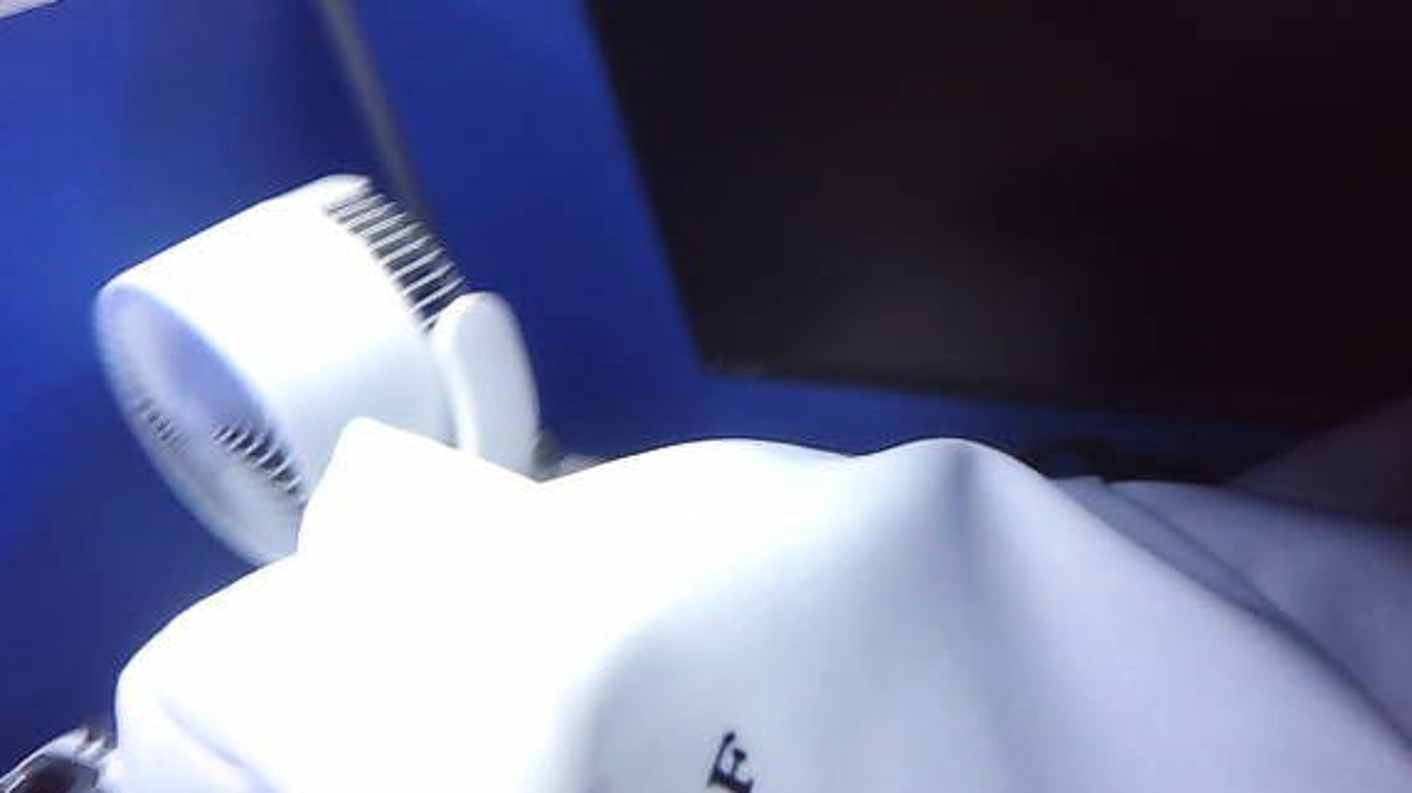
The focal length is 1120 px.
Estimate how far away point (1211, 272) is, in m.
0.365
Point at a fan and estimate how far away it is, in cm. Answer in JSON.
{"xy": [306, 358], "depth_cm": 57.6}
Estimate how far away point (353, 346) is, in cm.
58.9
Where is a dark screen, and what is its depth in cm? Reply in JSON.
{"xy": [1021, 99], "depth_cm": 36.6}
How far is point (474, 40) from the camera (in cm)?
73.5
